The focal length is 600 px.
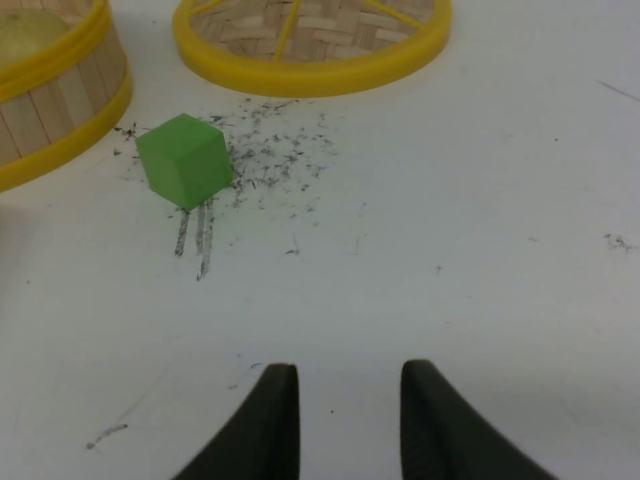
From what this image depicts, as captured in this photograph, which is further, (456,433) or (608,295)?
(608,295)

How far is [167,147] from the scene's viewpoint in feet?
1.036

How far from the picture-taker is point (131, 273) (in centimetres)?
29.6

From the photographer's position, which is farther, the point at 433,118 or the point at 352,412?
the point at 433,118

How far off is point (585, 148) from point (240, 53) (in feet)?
0.769

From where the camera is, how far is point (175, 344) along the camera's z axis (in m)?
0.262

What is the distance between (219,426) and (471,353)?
0.106m

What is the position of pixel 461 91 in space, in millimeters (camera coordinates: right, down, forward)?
(95, -100, 409)

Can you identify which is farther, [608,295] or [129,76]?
[129,76]

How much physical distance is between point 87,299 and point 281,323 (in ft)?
0.309

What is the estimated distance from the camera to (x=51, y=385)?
250 mm

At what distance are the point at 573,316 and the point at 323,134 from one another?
0.616 ft

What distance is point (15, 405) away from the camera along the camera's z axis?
9.59 inches

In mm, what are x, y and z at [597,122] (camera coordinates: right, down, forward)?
(170, -72, 373)

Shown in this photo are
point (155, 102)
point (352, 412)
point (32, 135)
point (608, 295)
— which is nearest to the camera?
point (352, 412)

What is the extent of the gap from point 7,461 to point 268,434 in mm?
184

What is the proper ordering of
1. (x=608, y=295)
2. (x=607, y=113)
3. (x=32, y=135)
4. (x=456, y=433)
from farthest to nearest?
1. (x=607, y=113)
2. (x=32, y=135)
3. (x=608, y=295)
4. (x=456, y=433)

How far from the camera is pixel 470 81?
0.418m

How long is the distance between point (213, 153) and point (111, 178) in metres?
0.073

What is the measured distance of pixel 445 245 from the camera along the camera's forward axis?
29.9 cm

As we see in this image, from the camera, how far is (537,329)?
0.846 feet

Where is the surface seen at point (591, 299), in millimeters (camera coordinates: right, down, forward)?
(120, 27, 268)

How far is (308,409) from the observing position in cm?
23.5
